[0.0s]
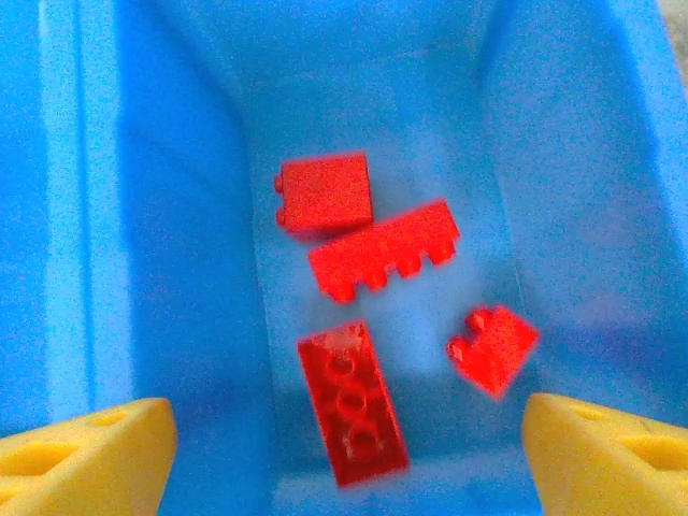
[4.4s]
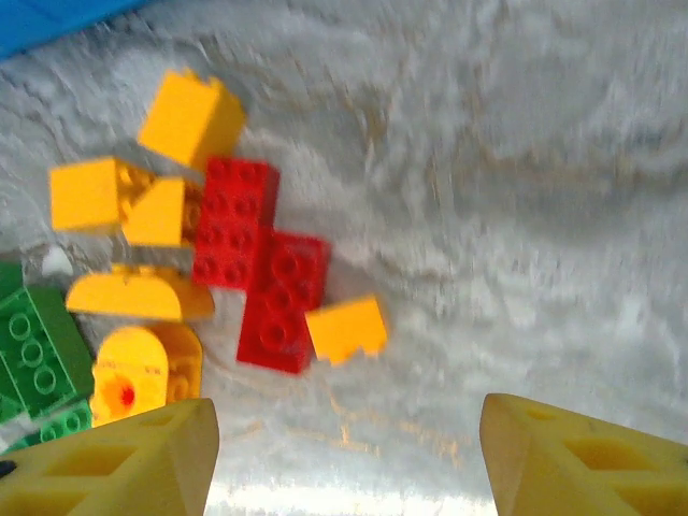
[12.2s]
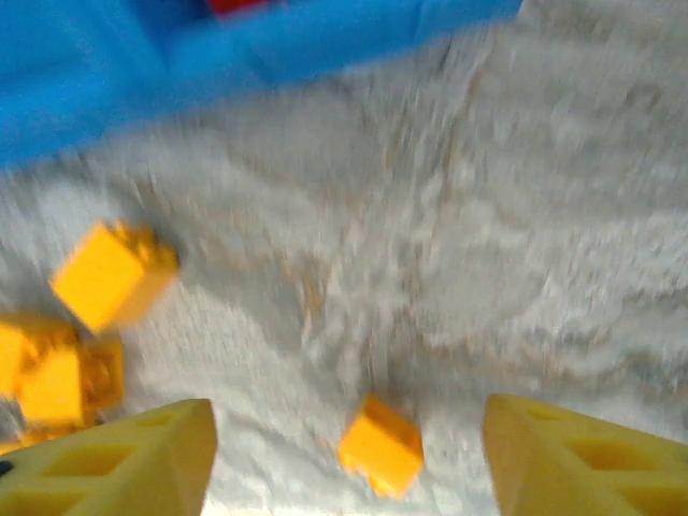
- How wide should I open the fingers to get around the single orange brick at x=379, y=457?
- ~3.3 cm
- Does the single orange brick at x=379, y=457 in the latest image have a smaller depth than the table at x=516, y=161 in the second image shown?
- yep
